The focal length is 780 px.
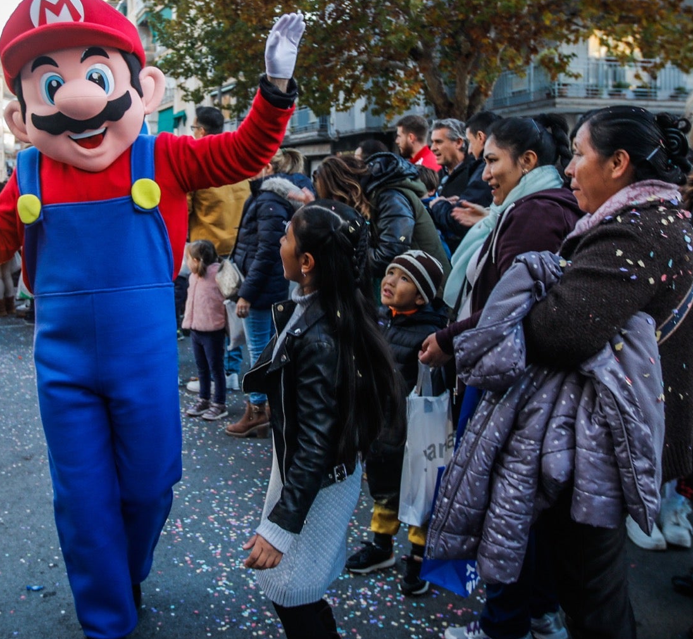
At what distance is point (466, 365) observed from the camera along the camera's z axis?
216 centimetres

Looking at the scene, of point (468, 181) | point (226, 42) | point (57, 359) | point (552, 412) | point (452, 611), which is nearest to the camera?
point (552, 412)

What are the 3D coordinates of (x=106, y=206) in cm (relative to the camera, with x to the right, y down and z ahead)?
(-85, -40, 273)

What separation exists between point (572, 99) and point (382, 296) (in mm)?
19956

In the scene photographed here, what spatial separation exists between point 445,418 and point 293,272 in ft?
3.18

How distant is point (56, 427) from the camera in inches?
108

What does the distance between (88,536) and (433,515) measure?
1.24 m

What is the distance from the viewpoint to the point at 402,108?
12.2 m

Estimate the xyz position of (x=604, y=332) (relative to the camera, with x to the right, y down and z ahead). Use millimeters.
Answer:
(660, 31, 2005)

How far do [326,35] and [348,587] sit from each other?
941 cm

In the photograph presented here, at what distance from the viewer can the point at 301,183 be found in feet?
19.8

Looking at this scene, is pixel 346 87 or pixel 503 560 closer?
pixel 503 560

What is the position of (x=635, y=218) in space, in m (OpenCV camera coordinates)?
(0.76, -0.27, 2.05)

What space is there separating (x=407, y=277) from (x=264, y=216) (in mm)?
2146

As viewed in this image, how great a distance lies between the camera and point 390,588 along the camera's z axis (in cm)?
345

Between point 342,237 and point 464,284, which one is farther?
point 464,284

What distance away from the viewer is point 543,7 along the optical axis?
11145 mm

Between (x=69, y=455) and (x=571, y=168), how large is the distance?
1.94m

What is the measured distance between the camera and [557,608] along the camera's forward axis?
10.3 feet

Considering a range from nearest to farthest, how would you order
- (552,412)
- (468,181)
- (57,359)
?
(552,412) < (57,359) < (468,181)

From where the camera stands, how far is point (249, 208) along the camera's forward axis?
5.66 meters

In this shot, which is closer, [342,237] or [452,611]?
[342,237]

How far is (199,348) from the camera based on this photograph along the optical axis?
19.8 ft
